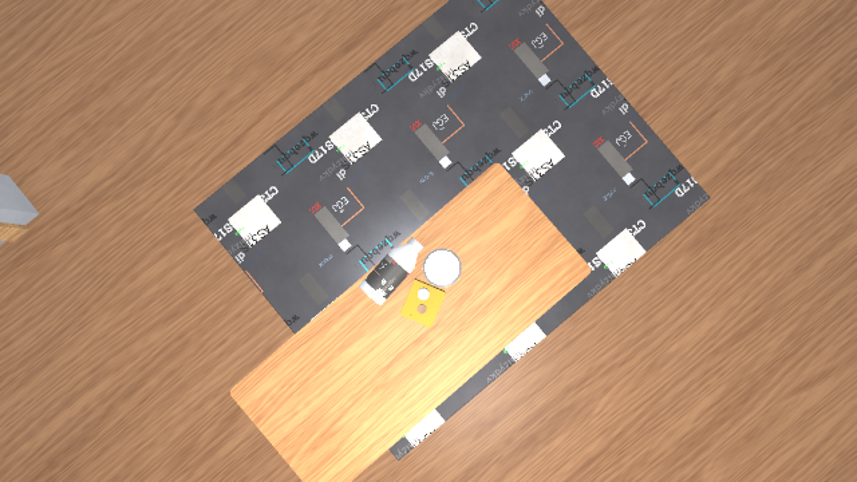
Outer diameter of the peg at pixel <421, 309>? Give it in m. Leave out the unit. 0.017
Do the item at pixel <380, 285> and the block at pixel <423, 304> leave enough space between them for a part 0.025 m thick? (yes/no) No
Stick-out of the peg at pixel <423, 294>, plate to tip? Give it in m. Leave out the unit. 0.052
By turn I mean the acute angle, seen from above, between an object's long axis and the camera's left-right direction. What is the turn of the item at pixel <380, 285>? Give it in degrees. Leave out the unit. 48
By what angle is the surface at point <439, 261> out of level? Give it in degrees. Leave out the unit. 0
